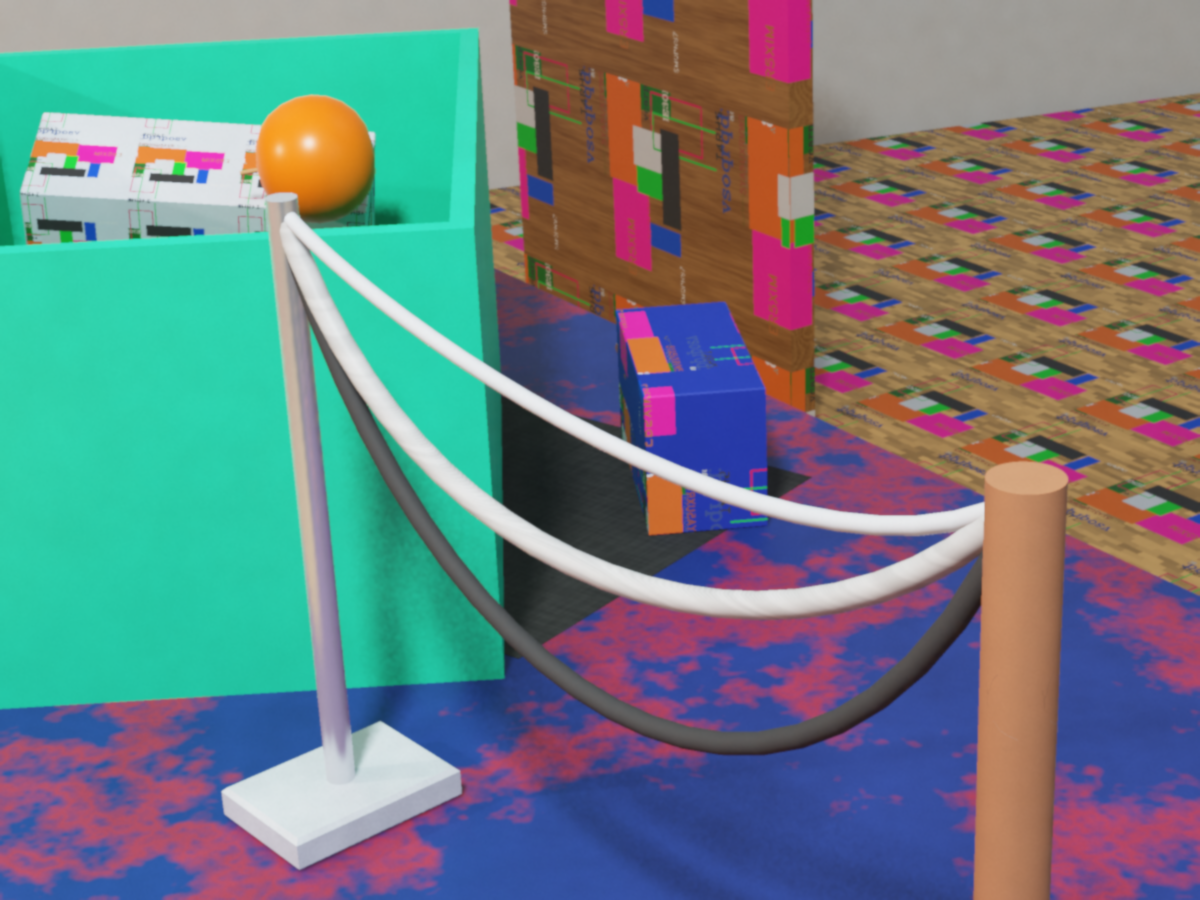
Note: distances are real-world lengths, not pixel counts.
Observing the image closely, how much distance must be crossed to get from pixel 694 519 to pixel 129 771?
340mm

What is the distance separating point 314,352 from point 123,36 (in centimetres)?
334.4

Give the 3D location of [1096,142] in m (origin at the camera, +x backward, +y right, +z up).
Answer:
(-4.612, 1.032, 0.639)

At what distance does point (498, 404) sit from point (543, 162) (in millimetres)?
2367

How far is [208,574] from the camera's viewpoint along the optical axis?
1.010m

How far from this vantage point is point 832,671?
1031 mm

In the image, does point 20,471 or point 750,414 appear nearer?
point 20,471

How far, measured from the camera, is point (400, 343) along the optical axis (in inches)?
38.23

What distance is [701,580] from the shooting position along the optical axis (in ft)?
3.686

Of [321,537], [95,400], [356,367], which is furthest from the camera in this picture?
[95,400]

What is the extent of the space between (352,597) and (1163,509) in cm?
212.2

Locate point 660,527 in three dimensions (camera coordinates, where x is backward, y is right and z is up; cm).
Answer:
(-117.2, 3.2, -4.1)

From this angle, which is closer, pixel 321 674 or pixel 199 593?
pixel 321 674

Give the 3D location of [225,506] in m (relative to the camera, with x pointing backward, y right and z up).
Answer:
(-0.998, -0.168, -0.025)

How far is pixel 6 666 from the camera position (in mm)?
1024

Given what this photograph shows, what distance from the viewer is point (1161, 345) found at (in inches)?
138.41

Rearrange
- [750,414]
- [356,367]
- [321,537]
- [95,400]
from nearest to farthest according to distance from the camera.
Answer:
1. [356,367]
2. [321,537]
3. [95,400]
4. [750,414]

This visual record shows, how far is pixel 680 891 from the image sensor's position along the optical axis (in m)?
0.873

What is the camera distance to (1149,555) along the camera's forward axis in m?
2.832

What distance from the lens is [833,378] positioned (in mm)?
3446

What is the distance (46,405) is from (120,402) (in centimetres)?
3.2

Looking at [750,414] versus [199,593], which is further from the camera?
[750,414]

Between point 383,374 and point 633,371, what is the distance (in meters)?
0.241
